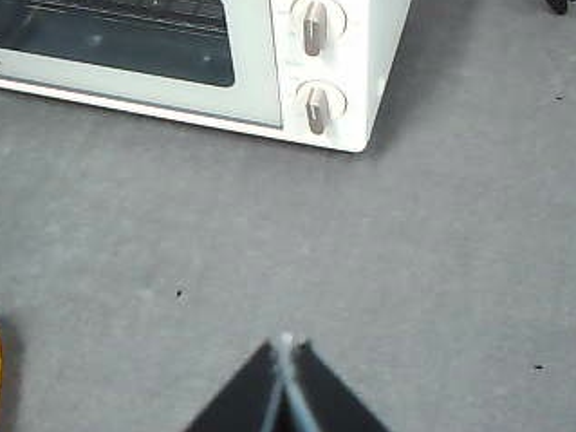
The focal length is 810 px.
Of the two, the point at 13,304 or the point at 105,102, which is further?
the point at 105,102

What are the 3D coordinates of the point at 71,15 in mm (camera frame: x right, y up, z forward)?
(-156, 145, 587)

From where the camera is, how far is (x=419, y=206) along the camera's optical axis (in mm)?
614

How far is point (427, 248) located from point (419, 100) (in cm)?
14.9

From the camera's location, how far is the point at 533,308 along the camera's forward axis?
0.560 m

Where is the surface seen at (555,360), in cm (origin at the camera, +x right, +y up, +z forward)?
(17.6, -9.5, 53.7)

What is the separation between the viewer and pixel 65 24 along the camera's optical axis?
0.595 metres

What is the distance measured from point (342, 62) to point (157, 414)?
0.851 feet

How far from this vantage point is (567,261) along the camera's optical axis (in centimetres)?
58.0

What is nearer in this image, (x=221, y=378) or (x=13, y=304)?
(x=221, y=378)

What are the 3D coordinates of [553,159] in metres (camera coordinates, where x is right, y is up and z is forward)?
(0.207, 0.044, 0.634)

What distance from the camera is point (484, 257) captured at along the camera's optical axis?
58.5 cm

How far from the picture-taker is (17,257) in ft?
1.968

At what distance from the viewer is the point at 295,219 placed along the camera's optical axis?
2.005 ft

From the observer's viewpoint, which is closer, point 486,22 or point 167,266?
point 167,266

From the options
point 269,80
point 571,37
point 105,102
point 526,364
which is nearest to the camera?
point 526,364

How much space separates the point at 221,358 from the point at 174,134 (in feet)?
0.675

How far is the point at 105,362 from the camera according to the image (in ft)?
1.799

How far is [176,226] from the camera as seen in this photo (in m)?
0.610

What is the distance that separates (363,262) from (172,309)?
0.140 meters

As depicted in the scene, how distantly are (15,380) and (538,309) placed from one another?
1.167 feet

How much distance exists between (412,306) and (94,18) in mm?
304

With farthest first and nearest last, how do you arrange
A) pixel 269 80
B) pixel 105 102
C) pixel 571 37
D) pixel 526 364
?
pixel 571 37, pixel 105 102, pixel 269 80, pixel 526 364
